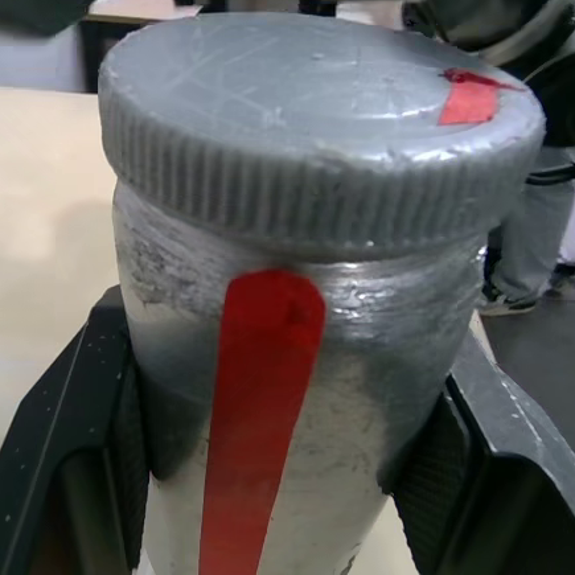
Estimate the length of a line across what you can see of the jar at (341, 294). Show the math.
Actual size ≈ 4.1 cm
Opposite edges: (122, 294), (477, 294)
Size in pixels = 477 − 122 = 355 px
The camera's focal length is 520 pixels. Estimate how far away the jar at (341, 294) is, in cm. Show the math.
Distance from the camera = focal length × actual size / size in pixels = 520 × 4.1 / 355 = 6.0 cm
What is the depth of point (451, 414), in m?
0.062
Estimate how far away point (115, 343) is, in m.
0.069
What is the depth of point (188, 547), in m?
0.078
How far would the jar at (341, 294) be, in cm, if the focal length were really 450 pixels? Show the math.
Distance from the camera = focal length × actual size / size in pixels = 450 × 4.1 / 355 = 5.2 cm
